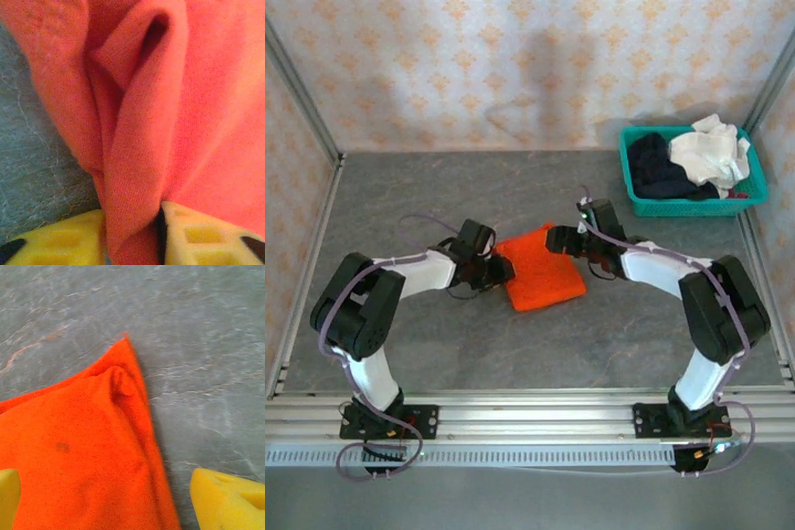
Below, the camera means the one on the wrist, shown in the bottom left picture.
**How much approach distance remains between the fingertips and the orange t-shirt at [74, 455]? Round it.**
5 centimeters

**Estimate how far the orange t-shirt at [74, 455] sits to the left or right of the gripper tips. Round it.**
Left 2 centimeters

